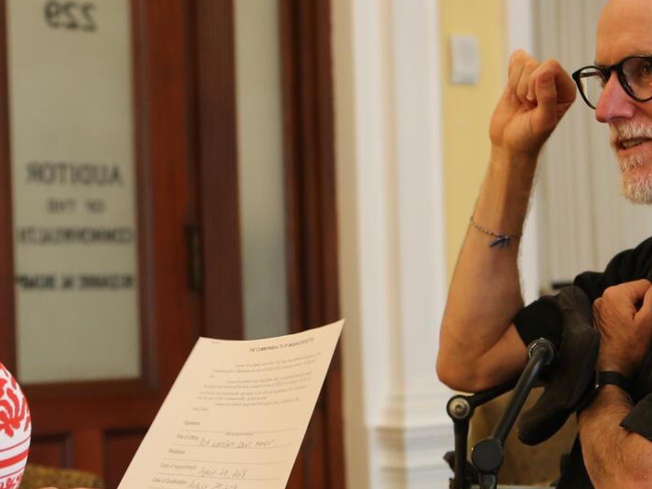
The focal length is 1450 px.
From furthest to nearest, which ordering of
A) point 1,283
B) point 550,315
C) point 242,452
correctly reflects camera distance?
point 1,283 → point 550,315 → point 242,452

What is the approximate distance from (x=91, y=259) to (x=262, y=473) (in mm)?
2948

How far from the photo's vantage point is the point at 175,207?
4244mm

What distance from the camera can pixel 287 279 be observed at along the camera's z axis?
444 cm

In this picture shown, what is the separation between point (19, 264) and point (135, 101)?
0.60 meters

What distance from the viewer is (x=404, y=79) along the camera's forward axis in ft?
14.5

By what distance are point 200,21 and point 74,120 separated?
50cm

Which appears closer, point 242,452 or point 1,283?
point 242,452

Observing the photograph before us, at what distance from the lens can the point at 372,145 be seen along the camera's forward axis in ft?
14.5

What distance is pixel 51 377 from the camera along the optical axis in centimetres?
402

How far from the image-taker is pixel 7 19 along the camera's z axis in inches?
157

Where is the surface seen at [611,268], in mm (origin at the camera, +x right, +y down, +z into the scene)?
(412, 35, 2099)

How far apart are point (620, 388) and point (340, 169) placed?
110 inches

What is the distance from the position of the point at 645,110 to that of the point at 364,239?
2.52 m

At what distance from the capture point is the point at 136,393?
163 inches

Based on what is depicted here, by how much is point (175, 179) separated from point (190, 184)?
5cm

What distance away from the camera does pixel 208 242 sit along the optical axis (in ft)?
14.0

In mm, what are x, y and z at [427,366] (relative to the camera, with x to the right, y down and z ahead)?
(309, 375, 4431)

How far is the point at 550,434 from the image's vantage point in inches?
69.2

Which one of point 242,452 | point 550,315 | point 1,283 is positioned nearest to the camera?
point 242,452

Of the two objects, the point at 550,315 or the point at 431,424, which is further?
the point at 431,424

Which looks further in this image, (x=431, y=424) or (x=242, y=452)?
(x=431, y=424)

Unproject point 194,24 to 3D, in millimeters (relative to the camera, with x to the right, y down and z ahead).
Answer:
(-389, -648, 4292)
